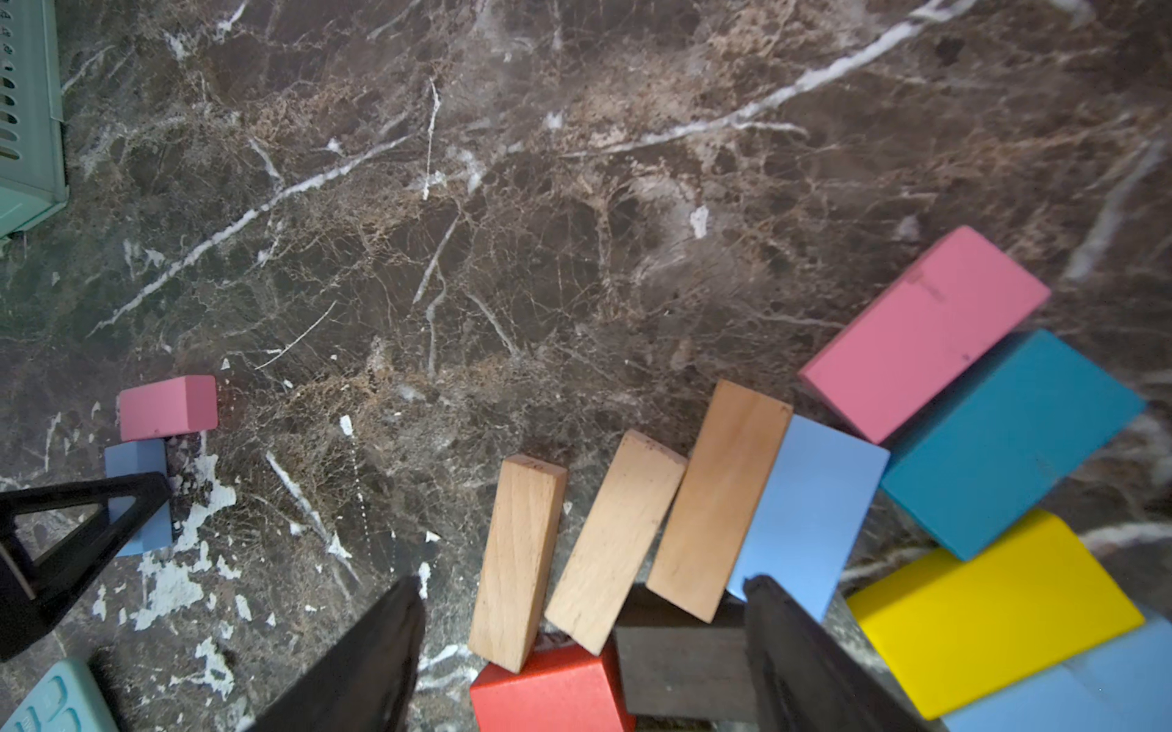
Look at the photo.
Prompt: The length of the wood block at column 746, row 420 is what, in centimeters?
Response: 7.4 centimeters

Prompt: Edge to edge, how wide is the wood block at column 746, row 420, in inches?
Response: 1.0 inches

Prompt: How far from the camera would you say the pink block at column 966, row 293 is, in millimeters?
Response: 122 millimeters

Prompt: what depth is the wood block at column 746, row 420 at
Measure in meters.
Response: 0.140 meters

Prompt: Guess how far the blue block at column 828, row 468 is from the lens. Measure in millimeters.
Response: 133 millimeters

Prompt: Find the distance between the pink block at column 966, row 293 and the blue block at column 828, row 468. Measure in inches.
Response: 2.5 inches

